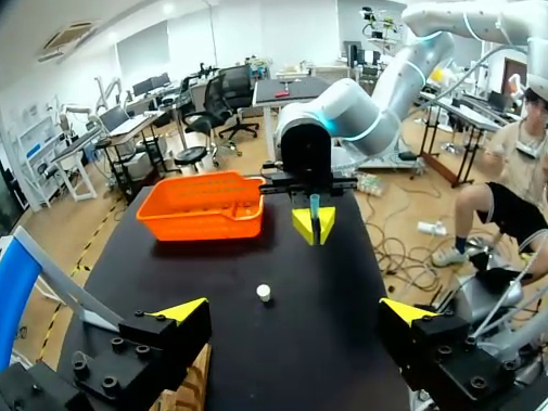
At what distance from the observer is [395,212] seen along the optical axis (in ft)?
5.246

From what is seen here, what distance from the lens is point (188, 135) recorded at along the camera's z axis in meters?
3.377

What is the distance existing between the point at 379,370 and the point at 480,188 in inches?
48.10

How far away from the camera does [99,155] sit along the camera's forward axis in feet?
12.074

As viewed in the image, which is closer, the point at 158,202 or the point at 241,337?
the point at 241,337

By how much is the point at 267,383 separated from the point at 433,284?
125.4 cm

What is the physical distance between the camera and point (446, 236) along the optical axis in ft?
4.352

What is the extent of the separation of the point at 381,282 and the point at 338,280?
82 millimetres

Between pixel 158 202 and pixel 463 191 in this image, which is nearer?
pixel 158 202

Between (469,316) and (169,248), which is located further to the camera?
(469,316)

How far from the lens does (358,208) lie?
0.535 metres

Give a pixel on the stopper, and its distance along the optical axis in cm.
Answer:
[263,291], 36.3 cm

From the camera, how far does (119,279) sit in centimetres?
43.0

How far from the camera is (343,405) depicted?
21.7cm

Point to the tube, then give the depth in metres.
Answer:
[314,207], 0.236 metres

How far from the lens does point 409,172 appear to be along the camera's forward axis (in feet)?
6.546

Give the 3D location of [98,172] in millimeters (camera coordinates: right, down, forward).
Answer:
(-2951, -586, 3006)

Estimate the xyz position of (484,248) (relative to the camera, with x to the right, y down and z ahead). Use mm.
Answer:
(1494, 288, 1111)

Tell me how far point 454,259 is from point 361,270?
1.216m
